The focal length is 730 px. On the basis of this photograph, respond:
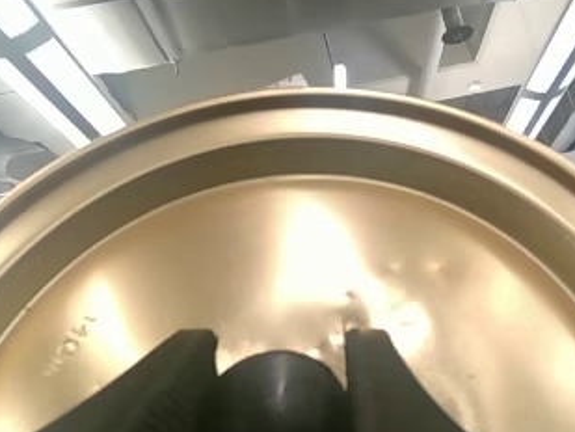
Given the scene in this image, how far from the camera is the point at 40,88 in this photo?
92.62 inches

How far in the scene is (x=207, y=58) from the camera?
126.16 inches

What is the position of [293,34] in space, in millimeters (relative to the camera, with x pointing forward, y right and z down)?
(2720, 23, -687)

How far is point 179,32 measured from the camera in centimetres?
258.1

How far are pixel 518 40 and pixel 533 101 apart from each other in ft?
1.600

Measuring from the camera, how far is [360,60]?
12.299 ft

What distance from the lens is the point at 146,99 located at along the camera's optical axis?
11.355 feet

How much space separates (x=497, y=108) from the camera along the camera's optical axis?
4.462 meters

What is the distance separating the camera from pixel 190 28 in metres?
2.564

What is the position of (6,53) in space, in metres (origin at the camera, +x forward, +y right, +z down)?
(2.160, -0.811, -0.475)

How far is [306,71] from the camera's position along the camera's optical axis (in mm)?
3436

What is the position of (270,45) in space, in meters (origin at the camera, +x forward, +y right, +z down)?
(3.200, -0.071, -0.756)

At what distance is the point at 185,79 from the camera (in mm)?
3326
